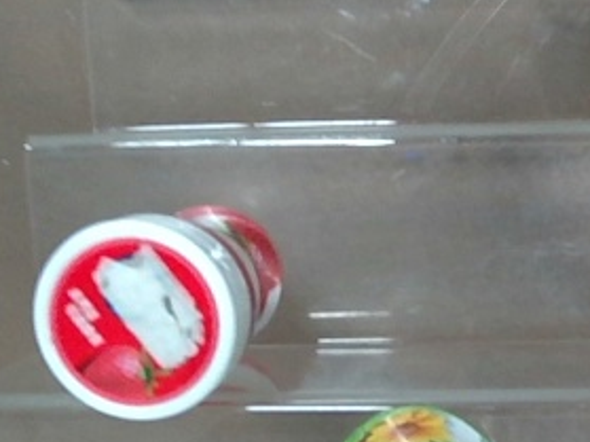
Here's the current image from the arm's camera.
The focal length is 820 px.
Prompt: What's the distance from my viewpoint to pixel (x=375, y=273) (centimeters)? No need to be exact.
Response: I'd estimate 38 cm.

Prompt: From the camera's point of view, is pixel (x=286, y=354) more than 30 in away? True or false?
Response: False.

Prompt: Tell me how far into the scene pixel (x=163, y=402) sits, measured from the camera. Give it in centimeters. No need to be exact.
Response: Depth: 22 cm.

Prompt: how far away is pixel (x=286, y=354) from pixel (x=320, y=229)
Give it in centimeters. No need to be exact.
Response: I get 6 cm.

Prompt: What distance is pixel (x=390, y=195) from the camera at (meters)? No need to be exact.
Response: Approximately 0.38 m.

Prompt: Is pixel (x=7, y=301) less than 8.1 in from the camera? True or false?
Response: False.

